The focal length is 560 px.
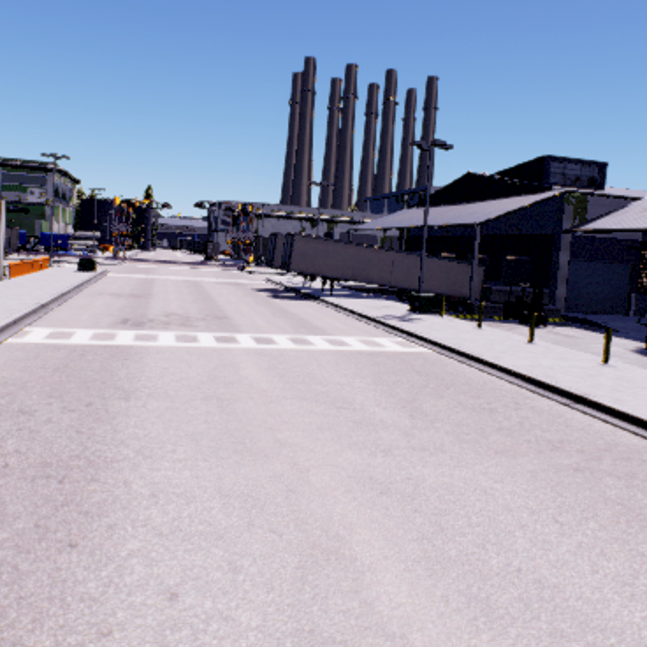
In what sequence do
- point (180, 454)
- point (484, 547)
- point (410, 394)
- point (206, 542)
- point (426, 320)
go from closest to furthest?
point (206, 542) < point (484, 547) < point (180, 454) < point (410, 394) < point (426, 320)

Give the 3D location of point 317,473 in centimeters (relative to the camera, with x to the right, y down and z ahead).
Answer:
(-11, 232, 898)

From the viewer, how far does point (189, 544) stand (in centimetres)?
665

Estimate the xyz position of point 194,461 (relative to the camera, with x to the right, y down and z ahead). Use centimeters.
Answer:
(-207, 216, 905)

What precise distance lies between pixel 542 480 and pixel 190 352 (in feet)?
37.2

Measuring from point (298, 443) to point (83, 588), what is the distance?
496 centimetres

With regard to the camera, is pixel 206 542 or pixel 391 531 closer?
pixel 206 542

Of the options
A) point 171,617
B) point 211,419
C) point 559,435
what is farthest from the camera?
point 559,435

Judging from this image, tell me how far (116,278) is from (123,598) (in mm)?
43058

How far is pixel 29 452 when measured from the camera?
884 centimetres

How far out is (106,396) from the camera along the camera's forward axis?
1219 cm

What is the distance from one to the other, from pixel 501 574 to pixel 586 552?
54.4 inches

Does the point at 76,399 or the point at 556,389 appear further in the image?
the point at 556,389

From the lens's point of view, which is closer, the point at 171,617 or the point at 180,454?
the point at 171,617

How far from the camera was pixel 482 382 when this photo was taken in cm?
1654

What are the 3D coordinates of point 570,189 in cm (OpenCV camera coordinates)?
(1598, -882, 3661)

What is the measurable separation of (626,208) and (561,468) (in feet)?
102

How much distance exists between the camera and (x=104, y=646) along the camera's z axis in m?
4.95

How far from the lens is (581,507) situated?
859 cm

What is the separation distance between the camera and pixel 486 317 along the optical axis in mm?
33777

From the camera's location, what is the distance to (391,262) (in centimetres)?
4140

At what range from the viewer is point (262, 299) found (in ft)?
119

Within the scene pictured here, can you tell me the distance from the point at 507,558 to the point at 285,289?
130 feet
